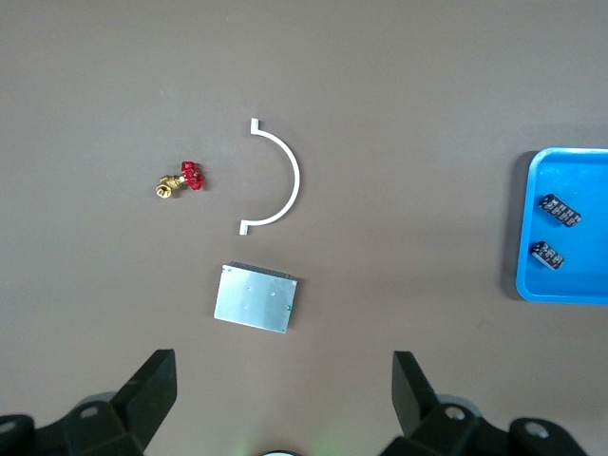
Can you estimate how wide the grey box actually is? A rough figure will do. Approximately 0.13 m
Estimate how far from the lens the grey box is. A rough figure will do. Approximately 0.64 m
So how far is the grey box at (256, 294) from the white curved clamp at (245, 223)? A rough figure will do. Approximately 0.12 m
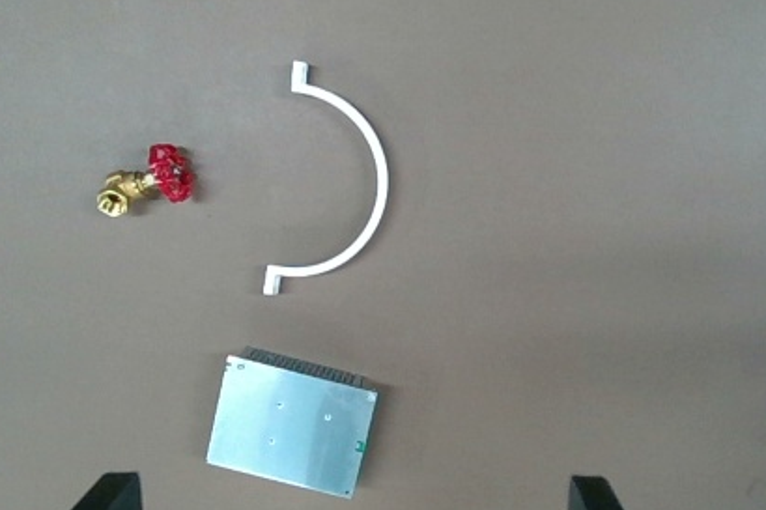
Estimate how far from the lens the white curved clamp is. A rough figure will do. Approximately 0.61 m
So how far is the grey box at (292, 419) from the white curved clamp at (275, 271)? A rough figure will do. Approximately 0.13 m
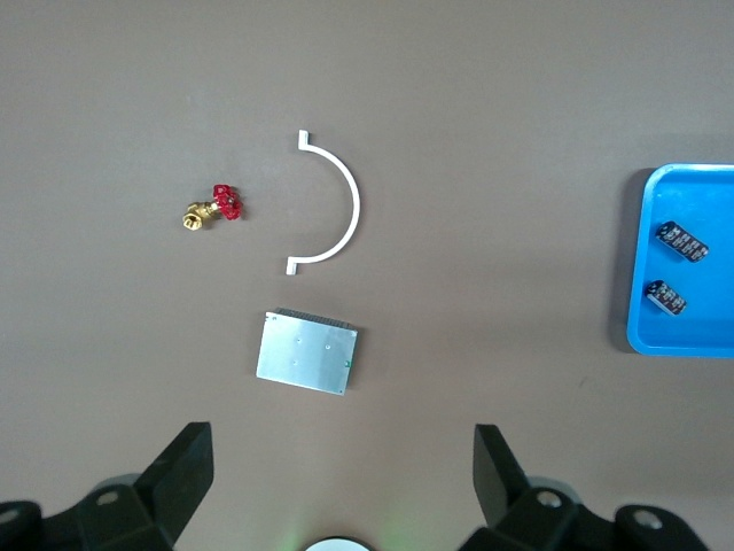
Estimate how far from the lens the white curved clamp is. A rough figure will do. Approximately 0.62 m
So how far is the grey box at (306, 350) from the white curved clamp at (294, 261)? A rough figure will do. Approximately 0.13 m
